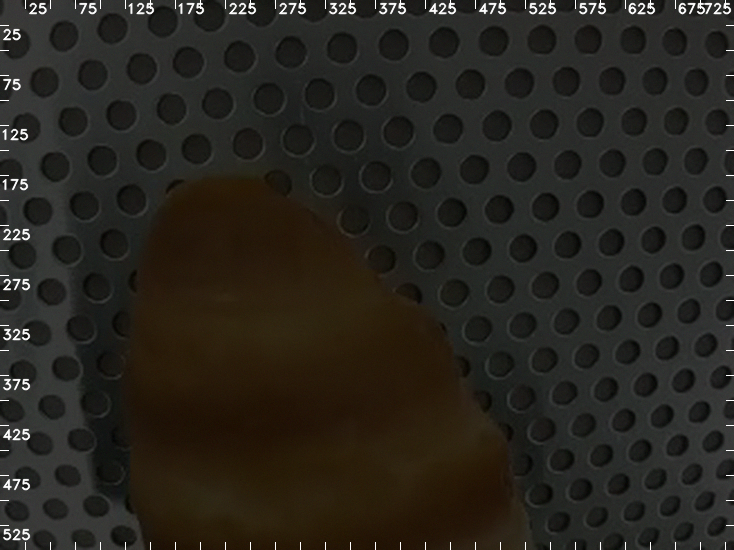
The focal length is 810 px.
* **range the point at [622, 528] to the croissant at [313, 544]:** 86 mm.
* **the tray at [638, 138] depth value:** 135 mm.
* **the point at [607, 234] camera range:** 140 mm.
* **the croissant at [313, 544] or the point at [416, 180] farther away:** The point at [416, 180].
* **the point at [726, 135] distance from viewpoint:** 136 mm.
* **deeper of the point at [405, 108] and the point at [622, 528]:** The point at [622, 528].
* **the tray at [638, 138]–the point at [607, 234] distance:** 18 mm.
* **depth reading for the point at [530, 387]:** 145 mm.
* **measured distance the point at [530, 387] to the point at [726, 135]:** 59 mm.
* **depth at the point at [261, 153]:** 130 mm.
